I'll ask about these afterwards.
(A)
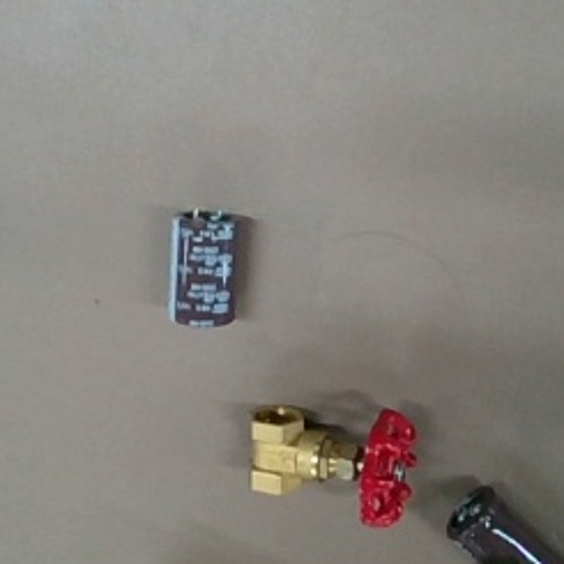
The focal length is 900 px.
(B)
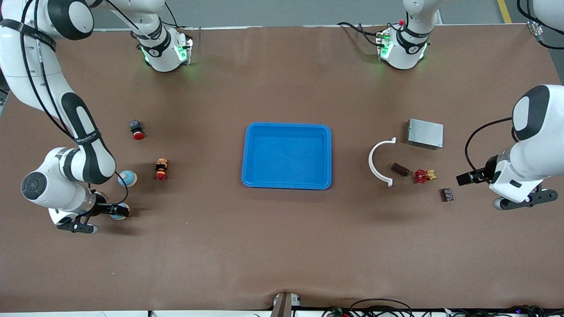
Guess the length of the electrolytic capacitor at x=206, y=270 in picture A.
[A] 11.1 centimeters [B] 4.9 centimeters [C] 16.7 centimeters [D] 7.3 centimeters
[B]
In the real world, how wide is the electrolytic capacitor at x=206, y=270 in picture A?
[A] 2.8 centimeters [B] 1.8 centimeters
[A]
